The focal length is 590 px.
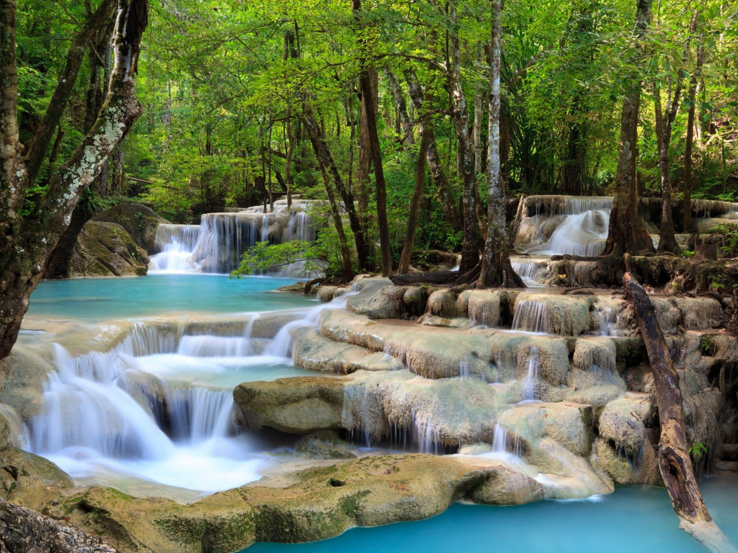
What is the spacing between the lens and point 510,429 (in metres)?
6.15

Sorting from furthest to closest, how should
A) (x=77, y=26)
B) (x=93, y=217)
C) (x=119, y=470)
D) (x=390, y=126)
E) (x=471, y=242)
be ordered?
(x=390, y=126) > (x=93, y=217) > (x=77, y=26) > (x=471, y=242) > (x=119, y=470)

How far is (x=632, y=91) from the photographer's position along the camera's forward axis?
929 cm

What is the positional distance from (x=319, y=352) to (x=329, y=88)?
4.84 meters

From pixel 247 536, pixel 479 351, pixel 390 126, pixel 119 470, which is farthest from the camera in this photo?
pixel 390 126

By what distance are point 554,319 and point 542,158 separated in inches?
378

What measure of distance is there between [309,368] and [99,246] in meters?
13.7

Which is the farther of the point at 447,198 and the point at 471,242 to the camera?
the point at 447,198

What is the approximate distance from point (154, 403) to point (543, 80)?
9.74m

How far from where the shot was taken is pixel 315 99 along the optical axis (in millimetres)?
11609

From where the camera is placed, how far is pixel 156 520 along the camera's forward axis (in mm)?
4376

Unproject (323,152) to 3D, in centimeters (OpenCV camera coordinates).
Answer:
(-95, -264, 1282)

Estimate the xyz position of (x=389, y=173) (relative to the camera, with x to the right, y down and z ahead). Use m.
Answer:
(0.52, -2.47, 14.33)

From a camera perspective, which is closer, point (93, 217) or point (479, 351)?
point (479, 351)

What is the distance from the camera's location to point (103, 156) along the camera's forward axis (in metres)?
6.26

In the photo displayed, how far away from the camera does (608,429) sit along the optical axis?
5.98 meters

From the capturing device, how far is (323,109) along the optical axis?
13.3 metres

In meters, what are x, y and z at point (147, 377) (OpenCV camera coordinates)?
(-2.64, 1.22, 7.36)

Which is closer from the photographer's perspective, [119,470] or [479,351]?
[119,470]

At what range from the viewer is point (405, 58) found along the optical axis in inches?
423

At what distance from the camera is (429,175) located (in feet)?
49.0

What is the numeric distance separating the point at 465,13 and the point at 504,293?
4.68 meters

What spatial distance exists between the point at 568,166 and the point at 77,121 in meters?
13.6
